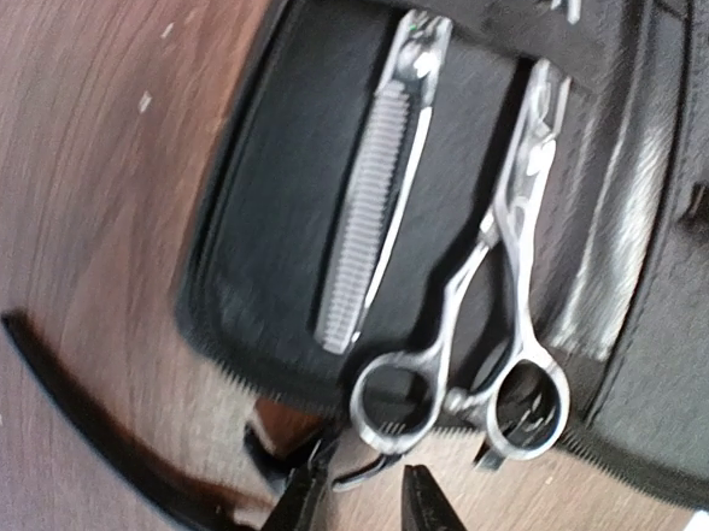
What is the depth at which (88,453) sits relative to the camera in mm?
110

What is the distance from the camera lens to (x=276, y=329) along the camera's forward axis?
0.321 feet

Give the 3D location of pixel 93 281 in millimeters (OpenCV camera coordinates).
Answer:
(-76, 4, 102)

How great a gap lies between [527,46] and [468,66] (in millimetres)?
17

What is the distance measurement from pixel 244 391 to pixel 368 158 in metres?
0.071

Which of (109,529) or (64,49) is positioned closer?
(64,49)

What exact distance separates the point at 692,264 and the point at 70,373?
194 millimetres

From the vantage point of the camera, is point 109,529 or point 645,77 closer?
point 645,77

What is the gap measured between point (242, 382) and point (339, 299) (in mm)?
32

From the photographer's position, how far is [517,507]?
0.118 meters

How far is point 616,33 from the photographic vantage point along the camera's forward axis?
0.090m

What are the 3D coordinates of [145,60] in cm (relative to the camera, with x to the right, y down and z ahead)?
(-5.9, -5.8, 9.5)

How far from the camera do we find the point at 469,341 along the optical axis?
0.101 metres

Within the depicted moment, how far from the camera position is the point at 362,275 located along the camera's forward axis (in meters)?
0.095

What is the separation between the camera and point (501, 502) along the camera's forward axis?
0.118m

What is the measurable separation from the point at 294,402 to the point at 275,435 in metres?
0.021

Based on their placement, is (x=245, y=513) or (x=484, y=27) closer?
(x=484, y=27)

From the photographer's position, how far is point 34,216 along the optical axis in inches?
3.90

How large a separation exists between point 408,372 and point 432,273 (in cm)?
2.6

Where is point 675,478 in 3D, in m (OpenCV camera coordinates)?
(0.100, 0.066, 0.087)

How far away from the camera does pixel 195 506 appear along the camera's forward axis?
108 millimetres
